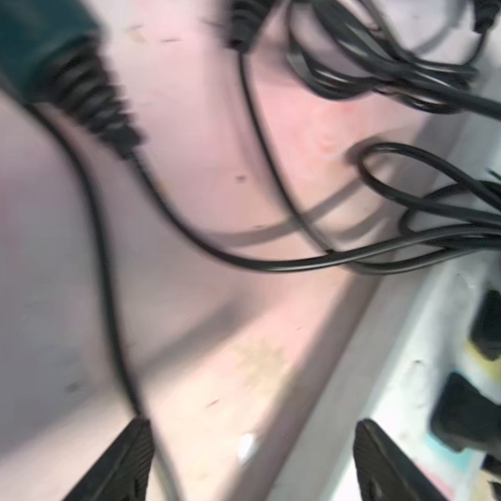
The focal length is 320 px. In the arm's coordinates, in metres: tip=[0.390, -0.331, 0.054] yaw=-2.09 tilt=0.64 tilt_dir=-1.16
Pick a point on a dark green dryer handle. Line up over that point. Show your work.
Dark green dryer handle: pixel (15, 7)
Spot straight below the gripper: (219, 378)
Offset right in the image: about -0.060 m
Offset up in the image: about 0.101 m
Image right, in the arm's axes = (cos(yaw), sin(yaw)) = (cos(-2.09), sin(-2.09)) = (-0.496, -0.868)
Image up, in the arm's axes = (-sin(yaw), cos(yaw)) = (0.868, -0.496)
Move = offset right * image right + offset up * image up = -0.060 * (-0.496, -0.868) + 0.101 * (0.868, -0.496) = (0.117, 0.002) m
Target = tip + move = (0.390, -0.331) + (0.117, 0.002) = (0.507, -0.329) m
Length of the move = sqrt(0.117^2 + 0.002^2) = 0.117 m
Lined up before moving (within 0.02 m)? 0.117 >= 0.02, so no
